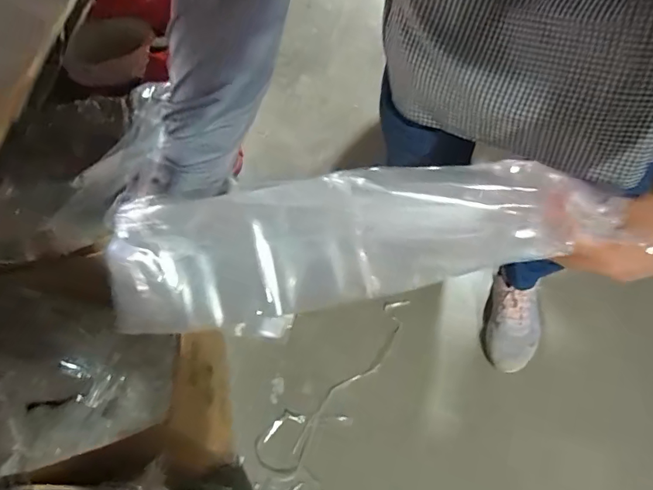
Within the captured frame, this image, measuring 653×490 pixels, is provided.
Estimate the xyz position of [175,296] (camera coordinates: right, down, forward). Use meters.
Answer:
(-0.172, 0.059, 0.524)

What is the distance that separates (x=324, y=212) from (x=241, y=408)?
55.9cm

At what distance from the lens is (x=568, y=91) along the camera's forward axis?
20.23 inches

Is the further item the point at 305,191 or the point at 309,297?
the point at 309,297

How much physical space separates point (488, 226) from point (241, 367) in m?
0.65

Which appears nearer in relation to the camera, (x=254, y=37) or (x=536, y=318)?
(x=254, y=37)

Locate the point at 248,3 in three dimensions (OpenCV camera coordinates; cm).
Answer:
(-6.4, -20.2, 37.4)

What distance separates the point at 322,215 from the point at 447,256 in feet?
0.45

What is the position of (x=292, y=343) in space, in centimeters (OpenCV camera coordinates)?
(-6.8, 20.6, 92.9)

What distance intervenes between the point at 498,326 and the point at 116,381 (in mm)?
699

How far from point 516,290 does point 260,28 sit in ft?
2.28

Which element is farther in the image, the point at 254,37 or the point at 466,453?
the point at 466,453

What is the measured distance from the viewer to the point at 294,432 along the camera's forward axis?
32.90 inches

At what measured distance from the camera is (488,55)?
0.55 metres

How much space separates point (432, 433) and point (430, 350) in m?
0.16

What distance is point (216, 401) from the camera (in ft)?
2.44

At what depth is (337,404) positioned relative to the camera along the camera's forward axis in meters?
0.85

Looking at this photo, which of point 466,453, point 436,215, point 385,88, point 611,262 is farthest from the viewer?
point 466,453

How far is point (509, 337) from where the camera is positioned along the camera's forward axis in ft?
2.78

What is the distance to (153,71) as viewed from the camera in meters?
1.03

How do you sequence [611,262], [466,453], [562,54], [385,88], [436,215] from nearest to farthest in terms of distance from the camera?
[611,262] < [436,215] < [562,54] < [385,88] < [466,453]

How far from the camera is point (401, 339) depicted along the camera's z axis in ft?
3.01

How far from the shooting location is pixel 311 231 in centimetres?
48.3
